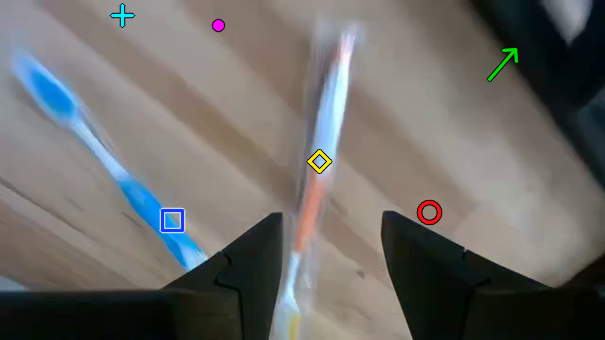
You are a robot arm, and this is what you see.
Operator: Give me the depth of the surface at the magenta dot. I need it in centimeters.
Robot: Around 14.5 centimeters
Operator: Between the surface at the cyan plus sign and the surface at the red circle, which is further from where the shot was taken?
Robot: The surface at the red circle
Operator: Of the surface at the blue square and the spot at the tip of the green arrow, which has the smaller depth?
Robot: The spot at the tip of the green arrow
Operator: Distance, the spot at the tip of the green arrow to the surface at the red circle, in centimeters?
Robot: Around 10.0 centimeters
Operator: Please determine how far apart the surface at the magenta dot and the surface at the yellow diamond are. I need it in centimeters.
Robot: Around 8.6 centimeters
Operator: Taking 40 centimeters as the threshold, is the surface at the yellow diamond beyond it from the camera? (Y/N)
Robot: N
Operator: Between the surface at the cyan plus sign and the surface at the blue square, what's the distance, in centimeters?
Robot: Around 10.8 centimeters
